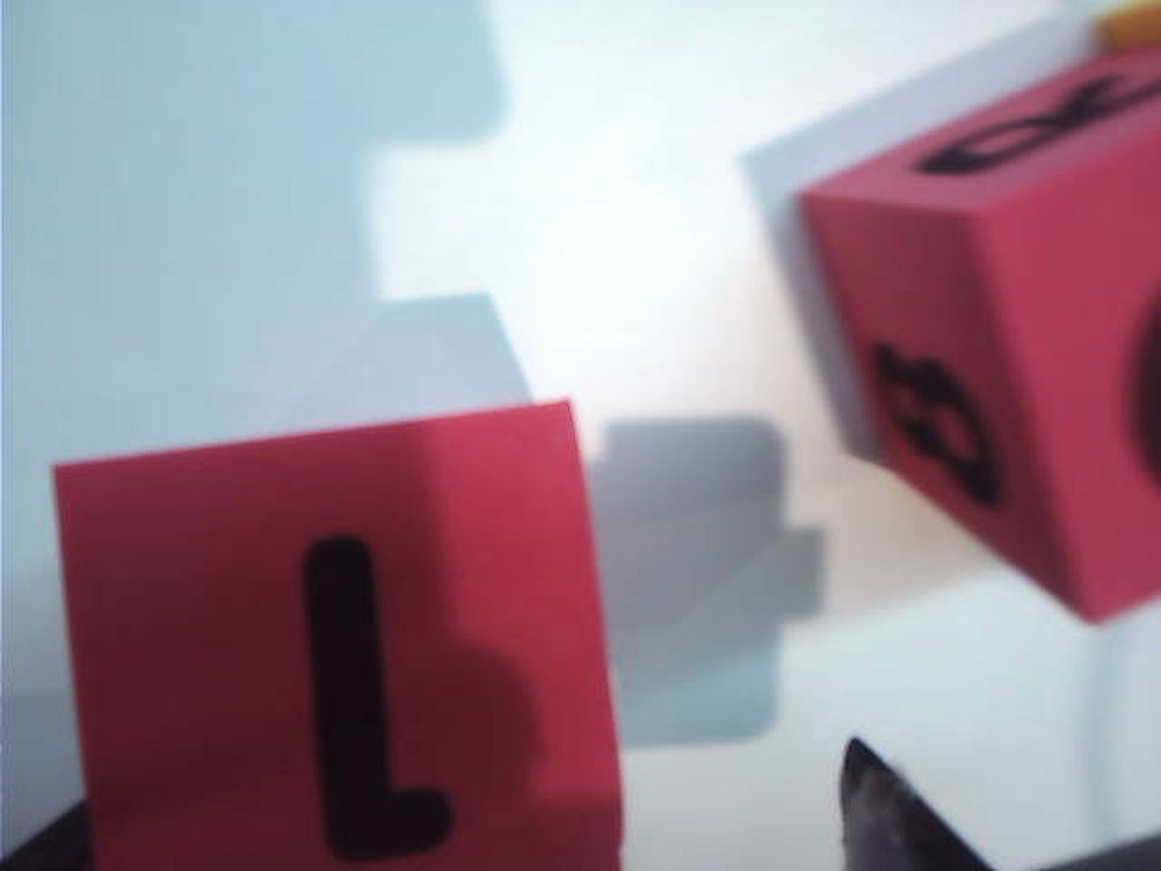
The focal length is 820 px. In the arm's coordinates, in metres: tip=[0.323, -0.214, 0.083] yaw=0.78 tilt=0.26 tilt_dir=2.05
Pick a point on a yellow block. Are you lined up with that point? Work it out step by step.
Yellow block: at (1131, 28)
Going straight down, the gripper lands at: (515, 767)
Gap right in the image ~ 0.087 m
Gap up in the image ~ 0.090 m
Image right, in the arm's axes = (cos(yaw), sin(yaw)) = (cos(0.78), sin(0.78)) = (0.711, 0.703)
Image up, in the arm's axes = (-sin(yaw), cos(yaw)) = (-0.703, 0.711)
Move = gap right * image right + gap up * image up = 0.087 * (0.711, 0.703) + 0.090 * (-0.703, 0.711) = (-0.001, 0.125) m
New position = tip + move = (0.323, -0.214) + (-0.001, 0.125) = (0.322, -0.089) m
Distance to move = sqrt((-0.001)**2 + 0.125**2) = 0.125 m
Lined up (within 0.02 m)? 0.125 >= 0.02, so no
